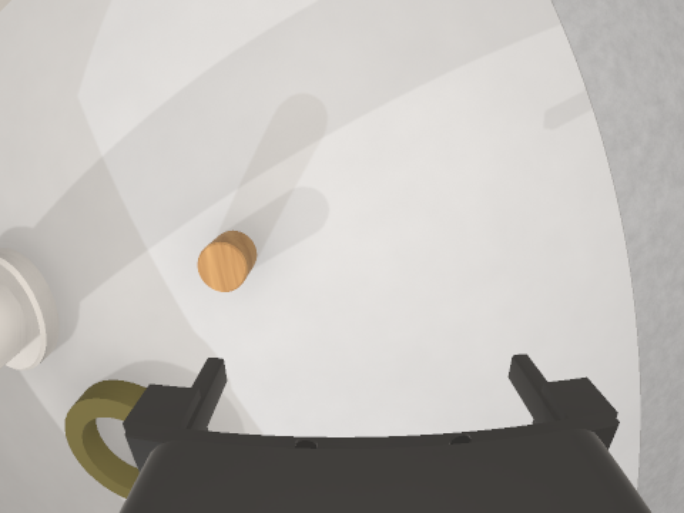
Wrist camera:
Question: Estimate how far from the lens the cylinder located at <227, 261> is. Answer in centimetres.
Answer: 19.8 centimetres

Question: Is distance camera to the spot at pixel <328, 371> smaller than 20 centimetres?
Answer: No

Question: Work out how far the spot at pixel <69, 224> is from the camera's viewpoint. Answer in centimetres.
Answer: 21.9 centimetres

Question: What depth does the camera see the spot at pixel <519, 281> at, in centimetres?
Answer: 23.2 centimetres

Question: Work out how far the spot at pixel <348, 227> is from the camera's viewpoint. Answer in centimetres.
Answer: 22.2 centimetres

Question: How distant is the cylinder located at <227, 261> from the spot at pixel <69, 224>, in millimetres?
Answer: 120 millimetres

